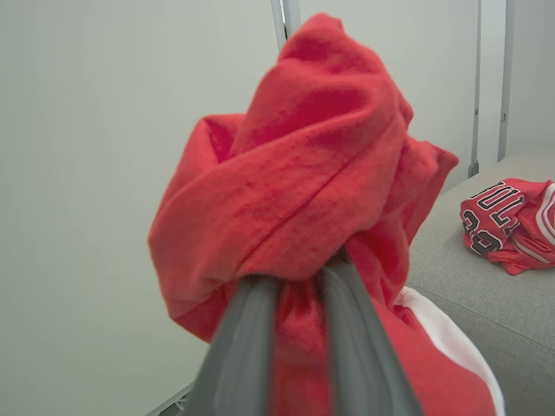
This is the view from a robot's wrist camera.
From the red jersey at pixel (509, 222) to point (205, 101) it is 60.4 centimetres.
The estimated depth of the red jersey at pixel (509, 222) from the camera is 40.6 centimetres.
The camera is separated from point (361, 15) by 75.5 centimetres.
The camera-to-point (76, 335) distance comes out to 56.1 centimetres.
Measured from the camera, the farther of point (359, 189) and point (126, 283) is point (126, 283).
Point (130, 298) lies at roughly 60.3 centimetres from the camera.
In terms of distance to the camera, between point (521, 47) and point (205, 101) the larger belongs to point (521, 47).
